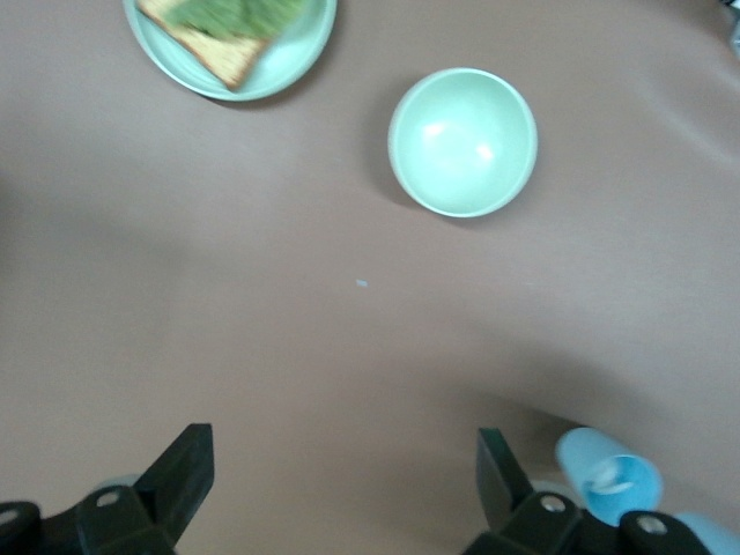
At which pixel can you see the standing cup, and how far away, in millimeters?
[608,478], 440 millimeters

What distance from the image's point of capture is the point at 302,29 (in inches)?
17.36

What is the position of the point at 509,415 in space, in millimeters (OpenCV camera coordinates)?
(155, 152, 509)

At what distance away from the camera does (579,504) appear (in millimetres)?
511

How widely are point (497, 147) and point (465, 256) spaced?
0.12 m

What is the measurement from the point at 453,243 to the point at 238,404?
0.30m

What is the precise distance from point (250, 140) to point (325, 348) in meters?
0.24

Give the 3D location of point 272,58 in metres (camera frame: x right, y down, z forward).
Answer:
(-0.102, -0.225, 0.448)

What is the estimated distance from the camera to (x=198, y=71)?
1.475 feet

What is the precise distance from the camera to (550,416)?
51.0 centimetres

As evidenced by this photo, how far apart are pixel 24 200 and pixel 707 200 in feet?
2.39

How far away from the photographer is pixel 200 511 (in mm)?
522

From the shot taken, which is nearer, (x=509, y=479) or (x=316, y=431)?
(x=509, y=479)

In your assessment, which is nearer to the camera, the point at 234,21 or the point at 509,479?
the point at 509,479

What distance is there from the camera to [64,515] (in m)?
0.11

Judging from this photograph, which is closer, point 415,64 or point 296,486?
point 415,64

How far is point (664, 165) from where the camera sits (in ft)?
1.55

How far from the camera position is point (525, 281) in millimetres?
488
